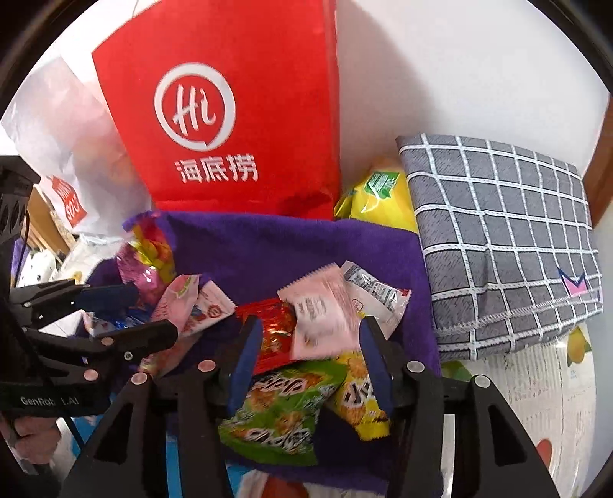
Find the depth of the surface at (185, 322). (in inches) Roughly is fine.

7 inches

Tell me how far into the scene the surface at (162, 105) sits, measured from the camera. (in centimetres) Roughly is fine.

14 centimetres

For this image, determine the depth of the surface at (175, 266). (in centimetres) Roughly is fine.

24 centimetres

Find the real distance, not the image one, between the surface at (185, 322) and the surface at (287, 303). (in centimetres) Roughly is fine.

9 centimetres

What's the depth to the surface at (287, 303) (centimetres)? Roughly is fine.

18 centimetres

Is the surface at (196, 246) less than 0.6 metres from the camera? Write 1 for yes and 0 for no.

1

